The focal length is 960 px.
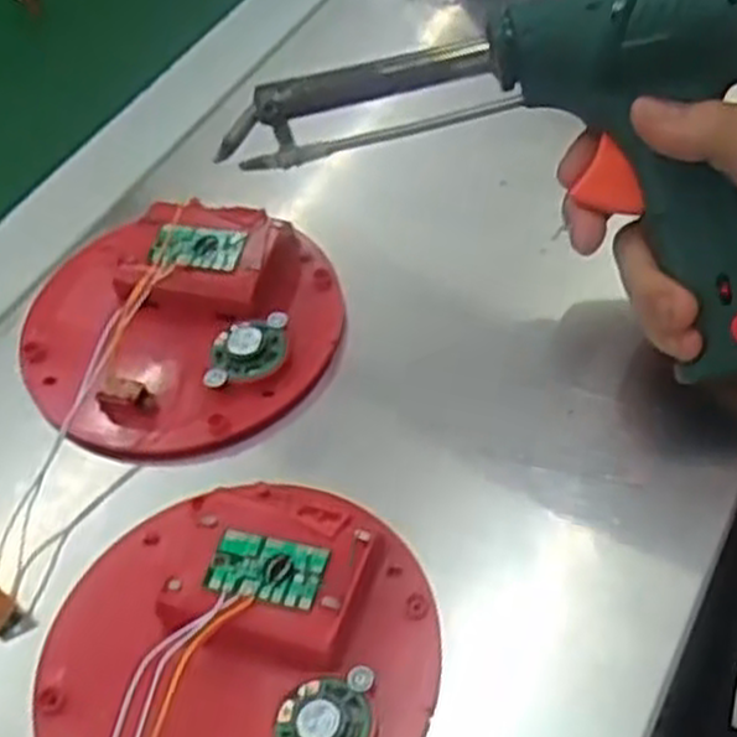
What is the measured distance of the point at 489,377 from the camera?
2.232ft

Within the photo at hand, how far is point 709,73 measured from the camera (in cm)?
32.0

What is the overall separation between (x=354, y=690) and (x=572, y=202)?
0.595 ft

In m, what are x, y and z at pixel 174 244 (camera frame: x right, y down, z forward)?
(-0.075, -0.049, 0.405)

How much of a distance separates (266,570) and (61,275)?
0.592 ft

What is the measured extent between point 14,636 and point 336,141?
0.20 metres

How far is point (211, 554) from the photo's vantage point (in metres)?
0.32

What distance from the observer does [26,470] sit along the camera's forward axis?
37.4 cm

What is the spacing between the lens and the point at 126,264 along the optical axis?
15.94 inches

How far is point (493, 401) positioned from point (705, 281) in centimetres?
36.7

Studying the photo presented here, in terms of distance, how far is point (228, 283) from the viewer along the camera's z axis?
392mm

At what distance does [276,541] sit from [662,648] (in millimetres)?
345

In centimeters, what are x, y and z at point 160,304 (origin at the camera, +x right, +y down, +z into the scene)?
(-8.0, -2.5, 40.4)

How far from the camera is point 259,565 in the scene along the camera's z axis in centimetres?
31.0

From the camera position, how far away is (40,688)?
312 mm

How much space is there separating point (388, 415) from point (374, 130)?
36.8 centimetres

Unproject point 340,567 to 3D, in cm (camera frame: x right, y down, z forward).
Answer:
(-0.8, 6.3, 30.7)

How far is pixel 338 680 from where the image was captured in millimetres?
295
